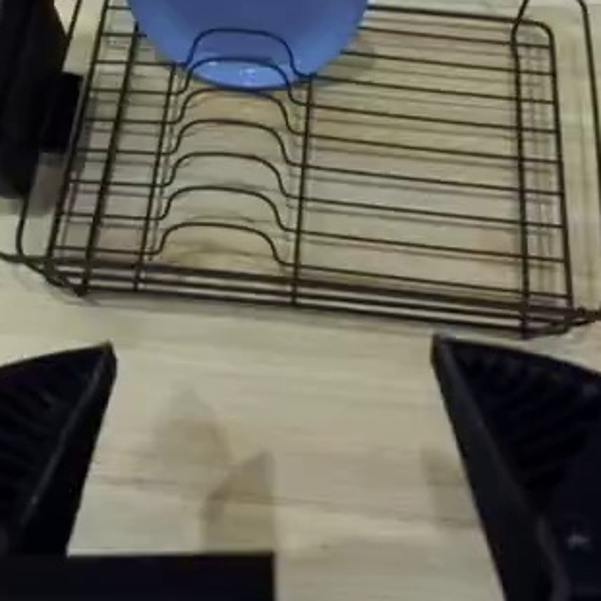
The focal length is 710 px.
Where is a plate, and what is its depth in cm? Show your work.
Position in the image: (248, 16)
Opposite edges: (138, 20), (360, 20)
Apparent size = 360 - 138 = 222 px
True size: about 16.4 cm
Depth = focal length * true size / apparent size = 710 * 16.4 / 222 = 52.5 cm
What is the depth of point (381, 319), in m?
0.500
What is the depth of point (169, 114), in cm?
55.9
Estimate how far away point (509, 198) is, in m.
0.536
